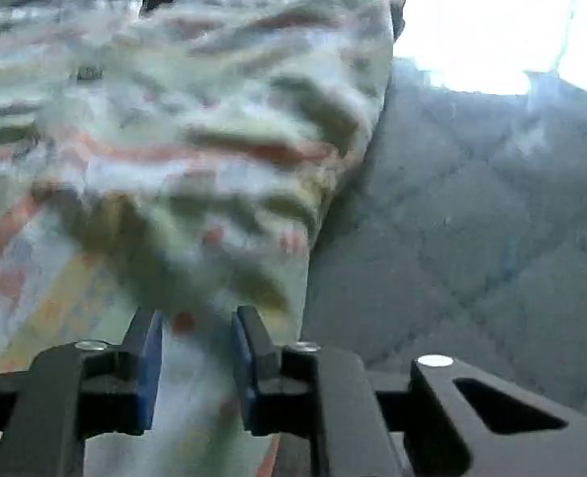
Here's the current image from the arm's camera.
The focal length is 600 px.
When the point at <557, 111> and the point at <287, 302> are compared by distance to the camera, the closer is the point at <287, 302>.
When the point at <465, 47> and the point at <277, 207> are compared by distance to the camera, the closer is the point at <277, 207>.
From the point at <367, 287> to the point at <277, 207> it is two inches.
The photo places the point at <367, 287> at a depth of eight inches.
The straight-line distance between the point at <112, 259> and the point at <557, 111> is nine inches.
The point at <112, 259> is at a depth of nine inches.
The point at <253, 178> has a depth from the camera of nine inches.
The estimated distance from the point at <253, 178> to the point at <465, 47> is six inches.
